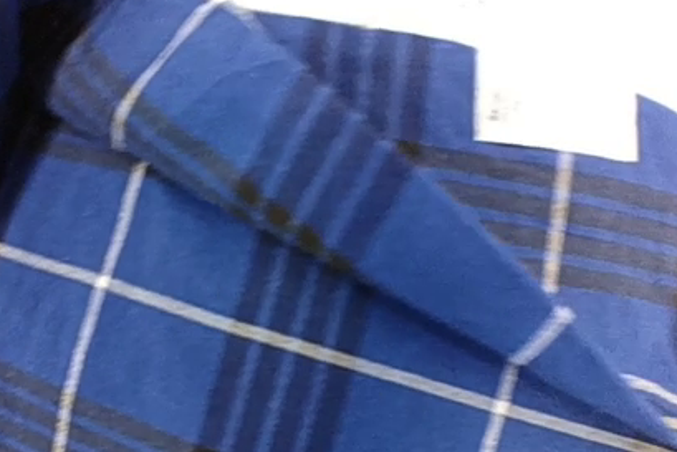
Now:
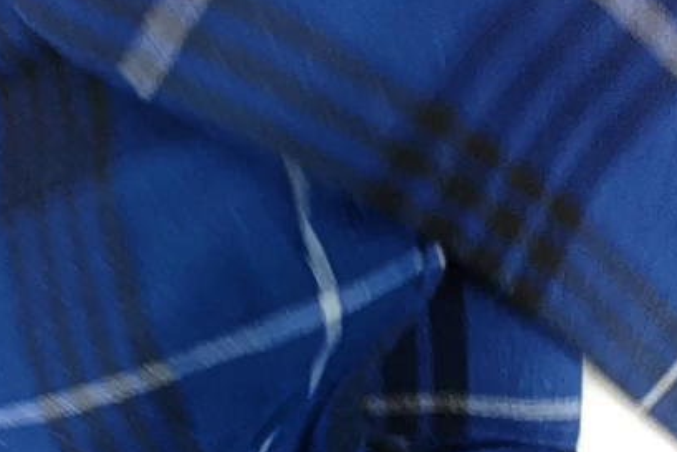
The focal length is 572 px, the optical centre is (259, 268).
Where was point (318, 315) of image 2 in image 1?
out of view
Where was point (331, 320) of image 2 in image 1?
out of view
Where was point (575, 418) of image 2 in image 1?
out of view
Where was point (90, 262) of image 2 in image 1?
out of view
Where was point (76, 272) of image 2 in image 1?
out of view
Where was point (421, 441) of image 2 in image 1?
out of view
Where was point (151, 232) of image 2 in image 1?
out of view
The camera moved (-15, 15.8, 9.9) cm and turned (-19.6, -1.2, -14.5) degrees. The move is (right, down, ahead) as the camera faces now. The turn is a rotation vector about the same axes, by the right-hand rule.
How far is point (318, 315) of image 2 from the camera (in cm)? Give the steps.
In image 1: out of view, so can't triangulate
Depth by eye ≈ 10.6 cm
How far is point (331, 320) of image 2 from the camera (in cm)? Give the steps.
In image 1: out of view, so can't triangulate
Depth by eye ≈ 10.6 cm
